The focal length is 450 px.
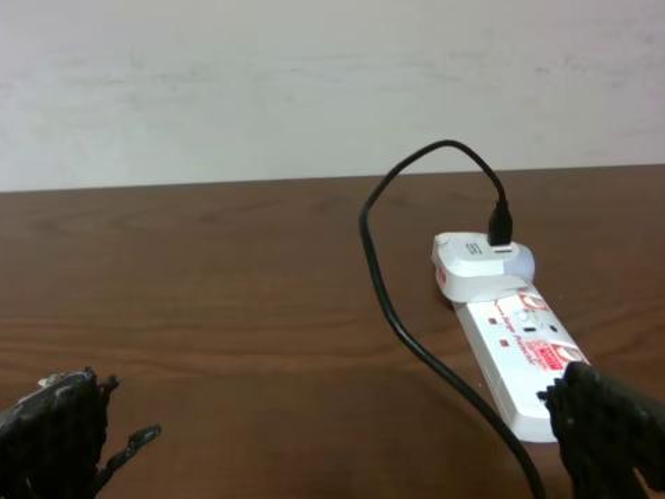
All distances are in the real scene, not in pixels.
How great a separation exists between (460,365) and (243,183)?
1.272 ft

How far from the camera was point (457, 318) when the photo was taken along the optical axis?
35.7 centimetres

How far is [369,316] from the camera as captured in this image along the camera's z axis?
363 millimetres

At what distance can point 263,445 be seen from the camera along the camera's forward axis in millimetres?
268

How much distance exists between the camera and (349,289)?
0.396m

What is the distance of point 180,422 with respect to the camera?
28.3 centimetres

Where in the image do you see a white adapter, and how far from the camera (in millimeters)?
[477,264], 337 millimeters

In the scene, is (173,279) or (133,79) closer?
(173,279)

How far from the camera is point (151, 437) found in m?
0.274

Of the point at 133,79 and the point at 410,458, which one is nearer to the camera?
the point at 410,458

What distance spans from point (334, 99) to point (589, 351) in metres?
0.394

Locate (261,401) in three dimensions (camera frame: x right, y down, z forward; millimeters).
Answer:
(-47, 100, 296)

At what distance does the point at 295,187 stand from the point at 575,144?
15.01 inches

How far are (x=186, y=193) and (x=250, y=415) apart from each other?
14.46 inches

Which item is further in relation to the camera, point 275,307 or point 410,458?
point 275,307

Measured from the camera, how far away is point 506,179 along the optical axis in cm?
59.1

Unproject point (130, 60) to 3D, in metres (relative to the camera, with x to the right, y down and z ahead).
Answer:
(-0.238, -0.224, 0.521)

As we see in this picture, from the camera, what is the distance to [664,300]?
378 mm
